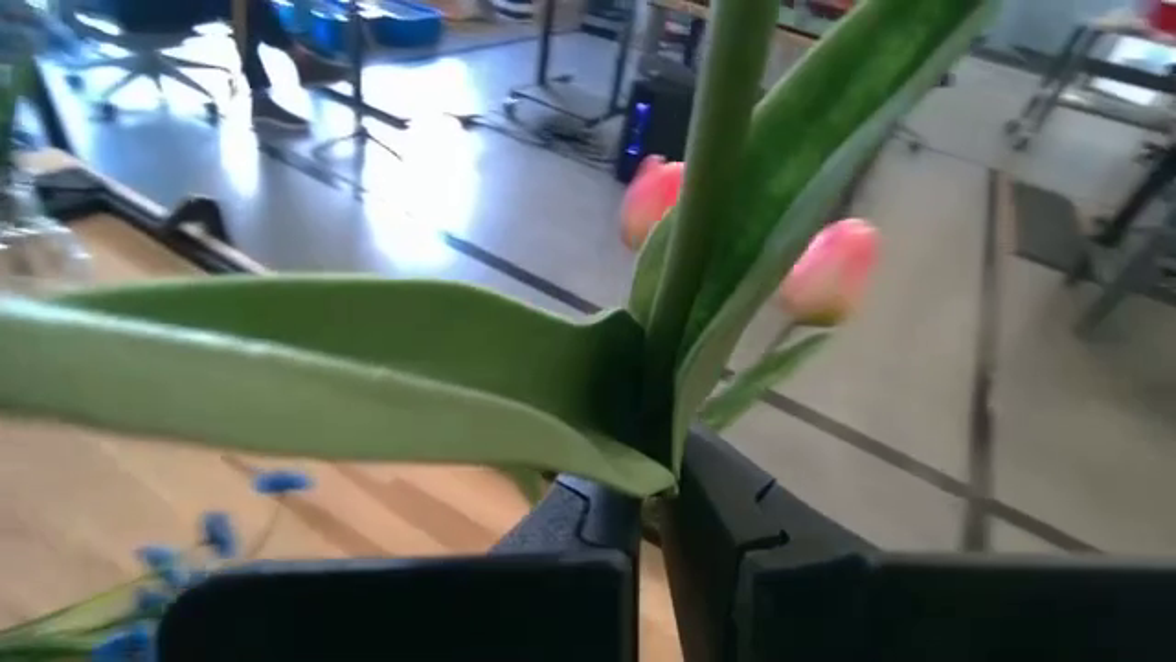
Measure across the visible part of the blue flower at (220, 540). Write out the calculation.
Physical span ≈ 3.4 cm
Opposite edges: (220, 512), (220, 558)
Span in pixels = 558 − 512 = 46 px
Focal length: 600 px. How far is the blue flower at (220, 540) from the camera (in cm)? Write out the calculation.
Distance = focal length × physical span ÷ span in pixels = 600 × 3.4 ÷ 46 = 44.3 cm
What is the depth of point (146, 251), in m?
0.647
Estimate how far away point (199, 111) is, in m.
3.002
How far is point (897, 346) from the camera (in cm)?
248.1
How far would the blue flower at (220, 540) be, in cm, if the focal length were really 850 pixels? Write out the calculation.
Distance = focal length × physical span ÷ span in pixels = 850 × 3.4 ÷ 46 = 62.8 cm
